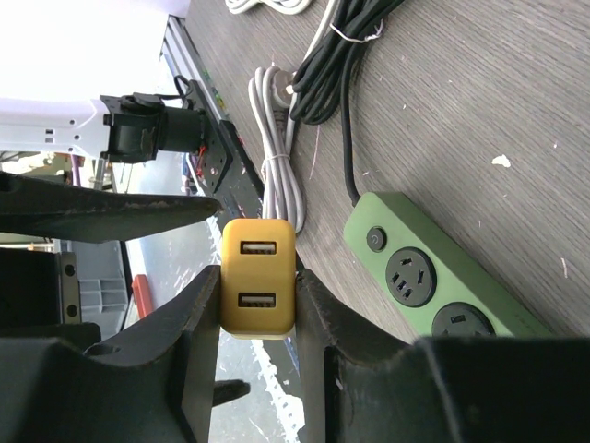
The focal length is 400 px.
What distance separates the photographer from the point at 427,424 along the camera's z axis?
0.111 feet

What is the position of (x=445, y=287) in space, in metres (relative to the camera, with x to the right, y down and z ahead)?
(0.083, 0.037, 0.228)

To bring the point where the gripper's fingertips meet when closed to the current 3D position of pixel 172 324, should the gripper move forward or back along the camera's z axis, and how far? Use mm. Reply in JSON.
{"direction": "back", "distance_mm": 62}

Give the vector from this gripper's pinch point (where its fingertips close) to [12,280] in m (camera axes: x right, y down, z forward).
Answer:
(-0.113, 0.006, 0.020)

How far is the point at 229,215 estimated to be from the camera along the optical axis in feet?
1.694

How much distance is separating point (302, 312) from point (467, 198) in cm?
17.9

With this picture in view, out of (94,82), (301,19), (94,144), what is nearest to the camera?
(301,19)

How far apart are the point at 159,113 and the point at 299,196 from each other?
25.7 cm

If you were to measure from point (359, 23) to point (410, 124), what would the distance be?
83 mm

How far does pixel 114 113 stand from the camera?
0.466 meters

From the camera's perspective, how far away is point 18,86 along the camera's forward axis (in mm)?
709

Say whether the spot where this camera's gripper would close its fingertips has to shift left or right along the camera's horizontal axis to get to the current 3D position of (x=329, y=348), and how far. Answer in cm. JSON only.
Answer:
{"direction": "right", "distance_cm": 2.0}

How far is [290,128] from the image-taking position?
38.8 cm

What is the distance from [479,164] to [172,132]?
0.413 metres

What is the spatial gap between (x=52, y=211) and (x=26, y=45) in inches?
28.44

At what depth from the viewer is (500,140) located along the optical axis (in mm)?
232

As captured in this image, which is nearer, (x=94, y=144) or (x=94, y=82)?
(x=94, y=144)

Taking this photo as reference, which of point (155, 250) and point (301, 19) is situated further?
point (155, 250)

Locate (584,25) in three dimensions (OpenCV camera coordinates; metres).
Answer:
(0.137, -0.093, 0.200)

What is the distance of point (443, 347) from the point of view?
0.110 feet

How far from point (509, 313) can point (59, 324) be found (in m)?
0.219

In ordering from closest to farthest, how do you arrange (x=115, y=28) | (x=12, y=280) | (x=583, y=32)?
(x=12, y=280) < (x=583, y=32) < (x=115, y=28)

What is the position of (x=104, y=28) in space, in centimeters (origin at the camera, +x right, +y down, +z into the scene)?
(-34.9, -35.4, 70.5)

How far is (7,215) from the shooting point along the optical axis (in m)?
0.133

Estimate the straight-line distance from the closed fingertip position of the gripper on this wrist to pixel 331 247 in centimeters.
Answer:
21.0

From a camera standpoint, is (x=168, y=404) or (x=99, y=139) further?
(x=99, y=139)

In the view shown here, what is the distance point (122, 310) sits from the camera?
106.0cm
